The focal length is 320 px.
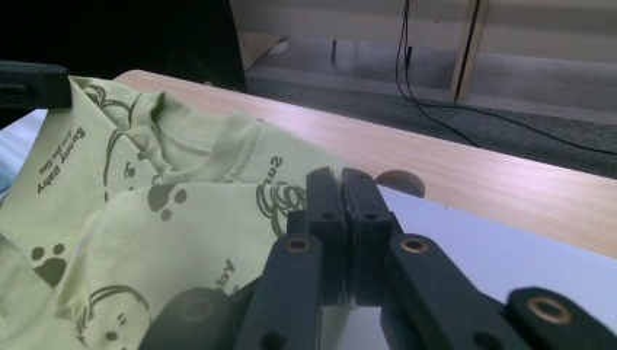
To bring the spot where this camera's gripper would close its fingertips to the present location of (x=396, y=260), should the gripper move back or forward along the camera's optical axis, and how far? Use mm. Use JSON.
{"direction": "back", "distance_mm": 47}

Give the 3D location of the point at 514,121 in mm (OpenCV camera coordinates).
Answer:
(820, -206, 1247)

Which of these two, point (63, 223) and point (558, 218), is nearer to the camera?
point (63, 223)

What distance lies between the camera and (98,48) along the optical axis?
928mm

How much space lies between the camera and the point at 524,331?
0.169ft

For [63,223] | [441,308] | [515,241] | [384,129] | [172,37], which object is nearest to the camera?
[441,308]

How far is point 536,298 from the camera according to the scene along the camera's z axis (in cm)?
5.5

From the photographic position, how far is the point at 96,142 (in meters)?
0.194

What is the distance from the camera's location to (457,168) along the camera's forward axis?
1.031 feet

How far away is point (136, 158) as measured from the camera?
0.616ft

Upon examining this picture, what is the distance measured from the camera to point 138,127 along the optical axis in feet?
0.644

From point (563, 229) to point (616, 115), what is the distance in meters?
1.356

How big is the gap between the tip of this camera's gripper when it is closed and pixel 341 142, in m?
0.258

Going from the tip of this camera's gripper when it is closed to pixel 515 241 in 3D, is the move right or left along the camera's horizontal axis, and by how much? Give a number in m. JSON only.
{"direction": "right", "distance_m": 0.145}

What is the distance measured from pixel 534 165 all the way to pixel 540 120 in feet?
3.859

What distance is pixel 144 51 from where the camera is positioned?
1.045m

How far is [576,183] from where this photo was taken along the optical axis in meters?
0.283

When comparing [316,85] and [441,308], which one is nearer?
[441,308]

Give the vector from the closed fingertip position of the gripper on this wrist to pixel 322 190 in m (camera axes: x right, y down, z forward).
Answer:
(-0.004, -0.002, -0.016)

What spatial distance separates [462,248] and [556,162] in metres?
1.143

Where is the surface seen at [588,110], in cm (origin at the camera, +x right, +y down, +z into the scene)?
(109.5, -24.8, 122.4)

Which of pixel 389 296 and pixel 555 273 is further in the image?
pixel 555 273

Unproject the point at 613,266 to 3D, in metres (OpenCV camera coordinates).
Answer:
(0.205, 0.062, 0.211)

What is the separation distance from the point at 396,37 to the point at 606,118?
842 mm

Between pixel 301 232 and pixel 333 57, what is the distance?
1815 millimetres

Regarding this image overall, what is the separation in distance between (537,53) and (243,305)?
1.388m

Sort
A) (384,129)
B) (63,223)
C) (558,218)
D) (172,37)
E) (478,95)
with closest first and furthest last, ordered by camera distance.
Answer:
(63,223), (558,218), (384,129), (172,37), (478,95)
